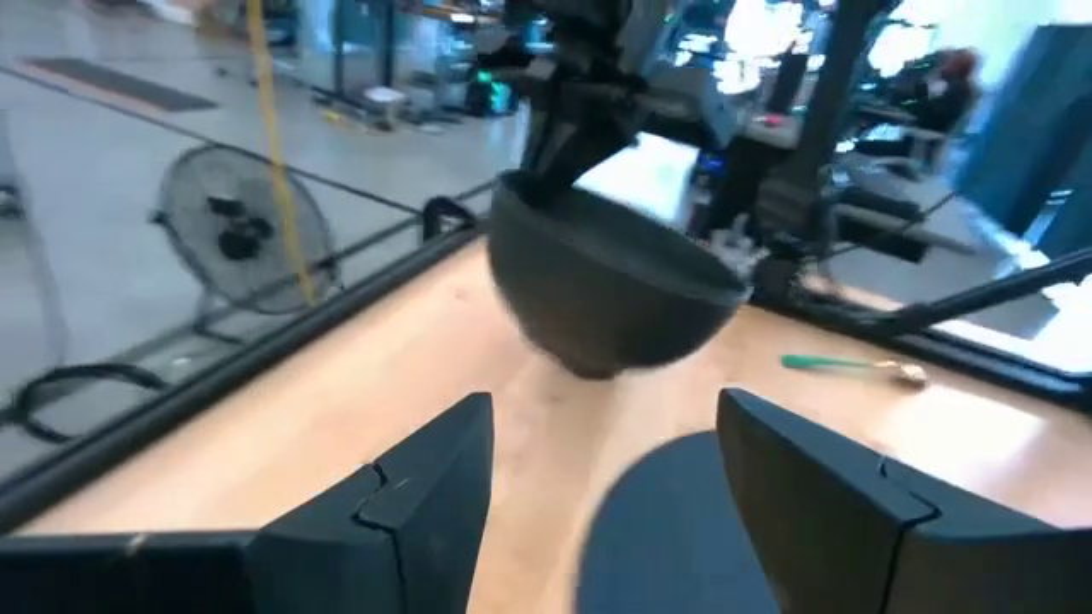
What is the camera-relative position of the green handle, in cm, with the axes x right, y down, z forward?
(25.8, 5.1, 58.4)
